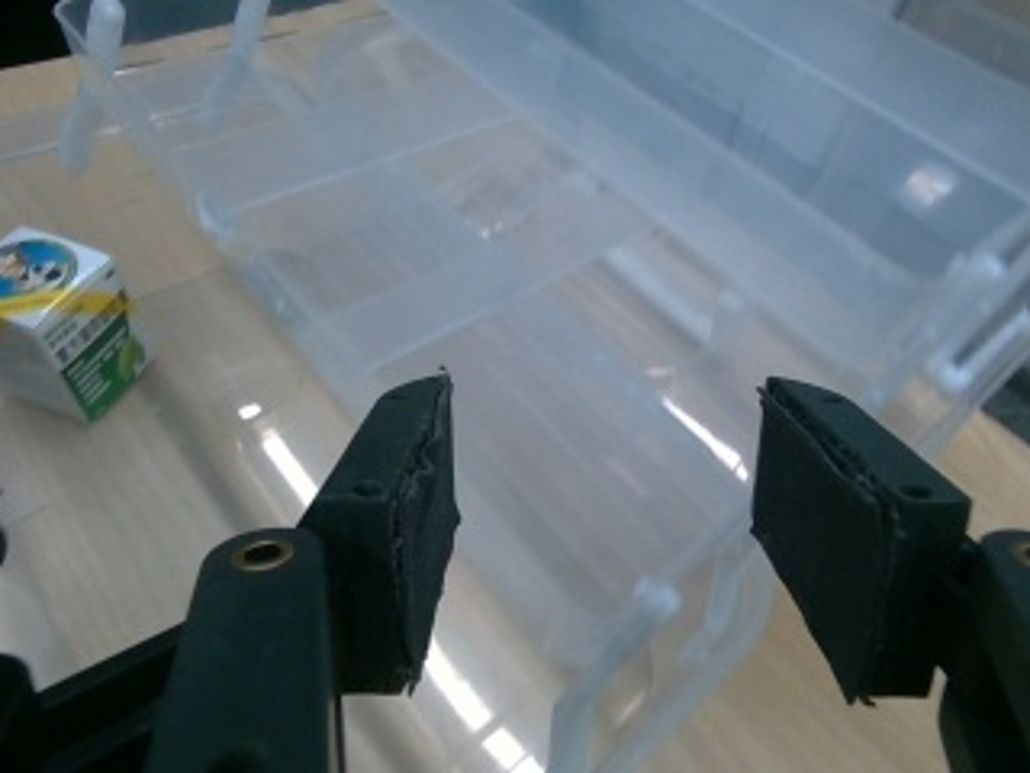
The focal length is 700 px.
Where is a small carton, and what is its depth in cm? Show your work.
Position in the image: (65, 346)
Opposite edges: (15, 234), (93, 418)
Size in the image = √((93 − 15)² + (418 − 234)²) = 200 px
Physical size ≈ 8.0 cm
Depth = focal length × physical size ÷ size in the image = 700 × 8.0 ÷ 200 = 28.0 cm
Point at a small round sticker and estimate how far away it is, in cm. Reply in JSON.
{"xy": [27, 265], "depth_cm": 27.4}
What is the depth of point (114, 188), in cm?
39.9
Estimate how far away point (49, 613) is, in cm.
25.5
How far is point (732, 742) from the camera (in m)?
0.26
